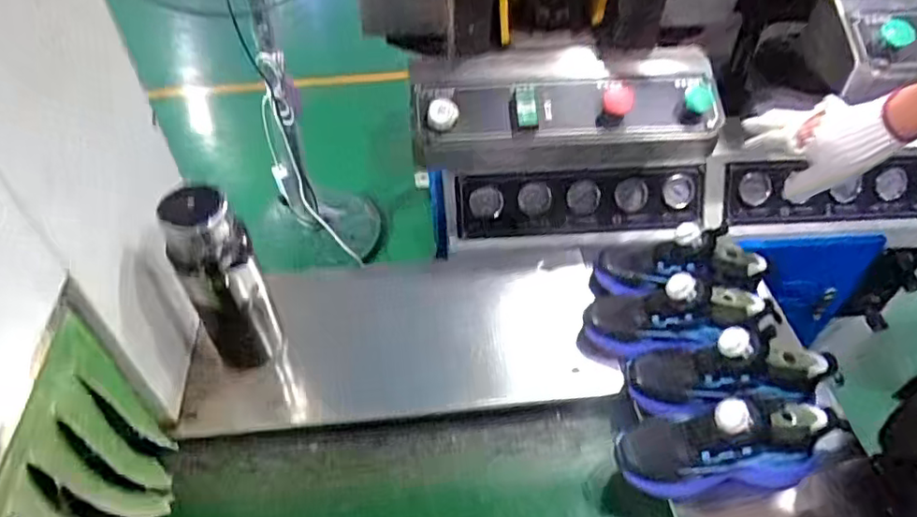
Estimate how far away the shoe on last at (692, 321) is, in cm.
71.9
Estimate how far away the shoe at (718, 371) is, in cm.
65.7
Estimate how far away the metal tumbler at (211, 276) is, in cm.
67.5
